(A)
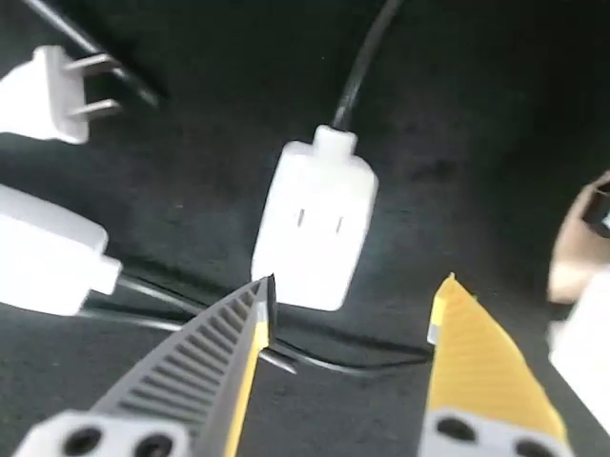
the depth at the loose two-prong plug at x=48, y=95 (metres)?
0.13 metres
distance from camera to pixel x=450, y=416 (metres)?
0.08 metres
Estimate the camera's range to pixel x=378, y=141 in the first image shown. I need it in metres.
0.14 metres
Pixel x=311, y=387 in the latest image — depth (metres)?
0.19 metres
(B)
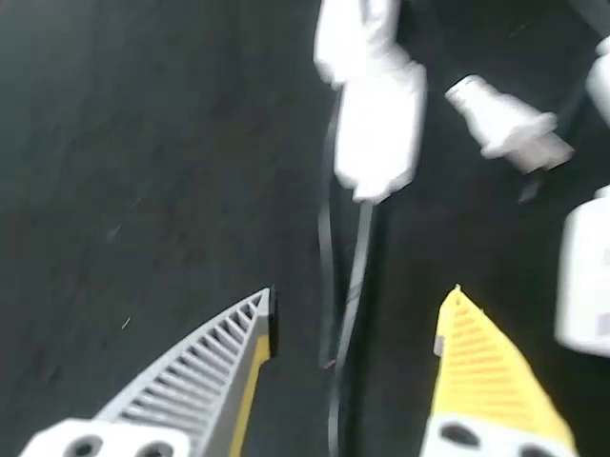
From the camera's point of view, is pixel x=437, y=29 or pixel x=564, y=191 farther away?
pixel x=437, y=29
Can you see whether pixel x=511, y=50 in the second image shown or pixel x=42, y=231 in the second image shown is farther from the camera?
pixel x=42, y=231 in the second image shown
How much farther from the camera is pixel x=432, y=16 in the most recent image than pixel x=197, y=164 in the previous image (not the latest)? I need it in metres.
0.06 metres
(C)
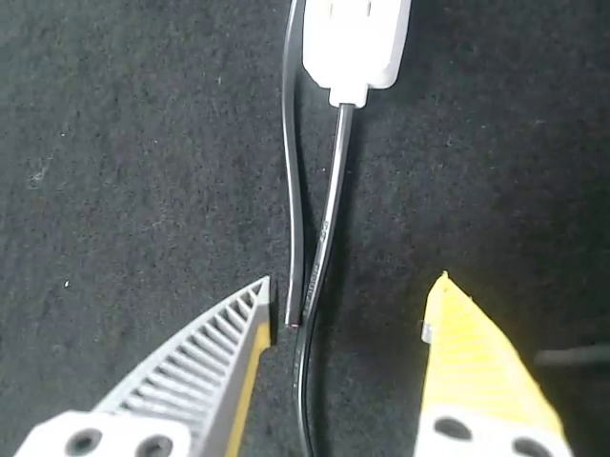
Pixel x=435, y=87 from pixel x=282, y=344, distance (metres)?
0.10 metres
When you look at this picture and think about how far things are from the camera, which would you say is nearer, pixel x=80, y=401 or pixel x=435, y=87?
pixel x=435, y=87
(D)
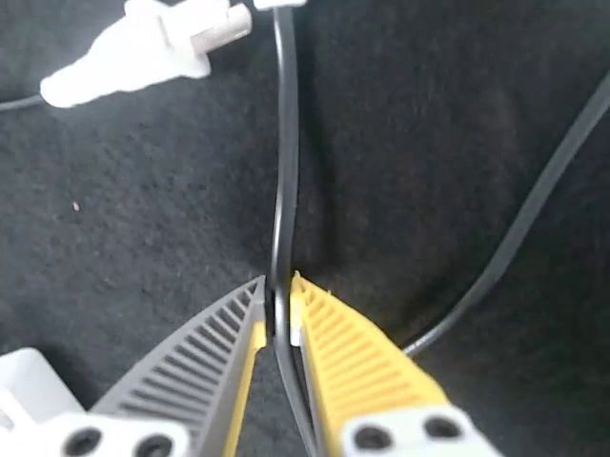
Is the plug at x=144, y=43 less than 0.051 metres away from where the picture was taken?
no
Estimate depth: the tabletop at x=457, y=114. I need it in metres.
0.11 metres
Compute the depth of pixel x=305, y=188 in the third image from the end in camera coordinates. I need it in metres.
0.20 metres
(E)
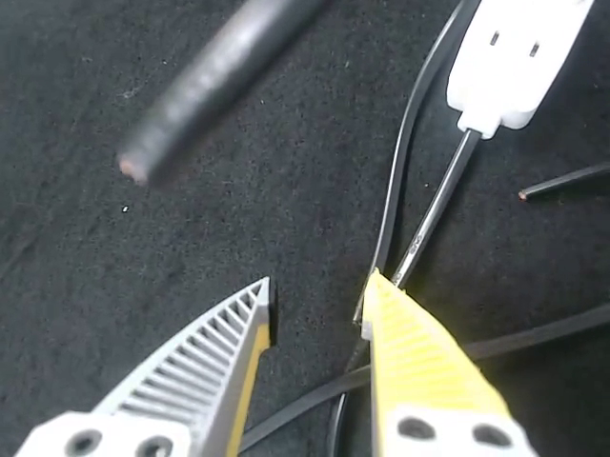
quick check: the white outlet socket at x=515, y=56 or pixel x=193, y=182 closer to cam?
the white outlet socket at x=515, y=56
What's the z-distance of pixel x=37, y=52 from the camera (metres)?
0.20 metres
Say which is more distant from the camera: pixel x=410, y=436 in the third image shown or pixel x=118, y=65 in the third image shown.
pixel x=118, y=65 in the third image shown
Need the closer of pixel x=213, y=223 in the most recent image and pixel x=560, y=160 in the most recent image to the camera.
pixel x=560, y=160 in the most recent image
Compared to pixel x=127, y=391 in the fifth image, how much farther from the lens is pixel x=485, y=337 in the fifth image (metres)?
0.05 metres
